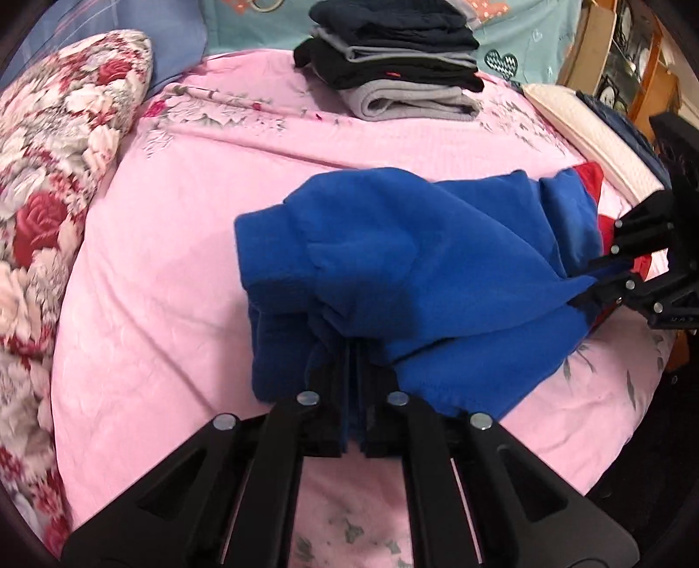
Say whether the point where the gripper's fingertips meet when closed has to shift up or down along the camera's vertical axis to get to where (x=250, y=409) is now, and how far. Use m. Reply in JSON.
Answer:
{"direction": "down", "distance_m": 0.038}

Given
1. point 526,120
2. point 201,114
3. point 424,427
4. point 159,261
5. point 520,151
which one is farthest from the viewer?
point 526,120

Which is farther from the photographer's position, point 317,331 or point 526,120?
point 526,120

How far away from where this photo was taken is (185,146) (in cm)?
24.8

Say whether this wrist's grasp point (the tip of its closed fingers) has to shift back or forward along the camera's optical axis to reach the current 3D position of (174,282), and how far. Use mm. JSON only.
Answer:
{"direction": "forward", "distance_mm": 35}

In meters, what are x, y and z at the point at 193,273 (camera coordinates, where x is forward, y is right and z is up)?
(0.172, -0.113, 0.003)

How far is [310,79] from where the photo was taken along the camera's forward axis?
0.351m

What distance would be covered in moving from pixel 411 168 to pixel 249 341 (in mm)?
227

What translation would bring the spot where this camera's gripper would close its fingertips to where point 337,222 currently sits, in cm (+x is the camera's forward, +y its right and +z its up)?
(0.1, -0.6, 6.2)

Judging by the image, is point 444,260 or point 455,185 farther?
point 455,185

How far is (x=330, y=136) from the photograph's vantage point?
0.908 feet

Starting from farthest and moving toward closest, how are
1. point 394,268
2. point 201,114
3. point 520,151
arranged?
point 520,151 → point 201,114 → point 394,268

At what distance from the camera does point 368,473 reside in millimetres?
106

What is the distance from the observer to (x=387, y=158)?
0.267 metres

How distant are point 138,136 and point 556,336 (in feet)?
1.693

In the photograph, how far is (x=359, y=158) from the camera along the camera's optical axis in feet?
0.854

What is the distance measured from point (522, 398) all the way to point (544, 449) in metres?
0.041

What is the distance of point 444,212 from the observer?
0.133 m

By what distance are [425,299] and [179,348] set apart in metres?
0.148

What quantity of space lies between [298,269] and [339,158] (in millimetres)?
179

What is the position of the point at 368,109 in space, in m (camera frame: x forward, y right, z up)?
(0.295, 0.024, 0.217)

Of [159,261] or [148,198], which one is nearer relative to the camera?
[159,261]

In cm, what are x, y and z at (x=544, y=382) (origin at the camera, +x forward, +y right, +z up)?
(13.5, 13.0, -7.0)

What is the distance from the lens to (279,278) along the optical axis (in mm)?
120

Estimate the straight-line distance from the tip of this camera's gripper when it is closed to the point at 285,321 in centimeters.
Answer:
3.5

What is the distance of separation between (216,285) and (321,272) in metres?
0.094

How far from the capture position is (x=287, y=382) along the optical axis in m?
0.128
